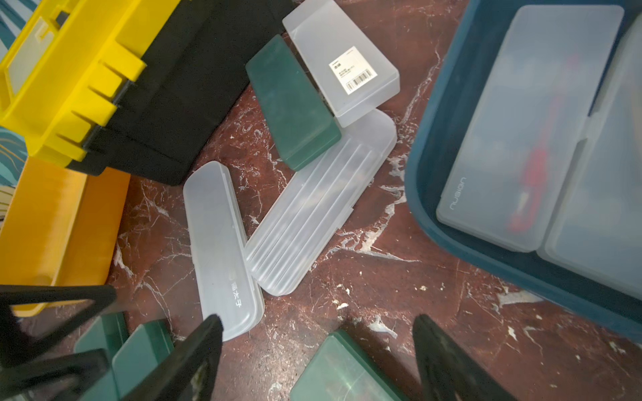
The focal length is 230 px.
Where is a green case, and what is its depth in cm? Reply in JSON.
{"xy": [304, 128], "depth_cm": 24.4}
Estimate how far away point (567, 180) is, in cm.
16.4
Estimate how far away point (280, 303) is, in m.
0.25
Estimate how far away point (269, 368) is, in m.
0.24
